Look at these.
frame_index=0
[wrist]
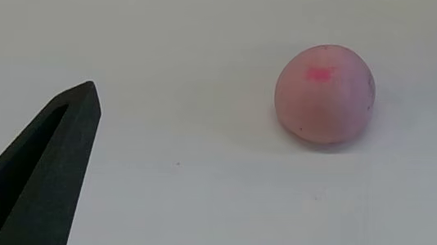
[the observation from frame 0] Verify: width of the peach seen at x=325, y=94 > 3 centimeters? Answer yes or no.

yes

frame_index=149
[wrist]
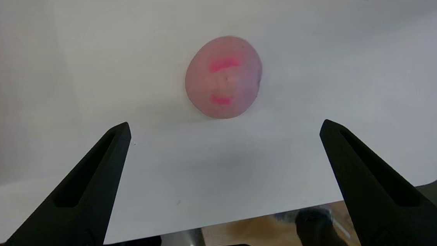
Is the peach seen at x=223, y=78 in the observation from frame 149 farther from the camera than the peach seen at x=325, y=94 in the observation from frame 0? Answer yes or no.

no

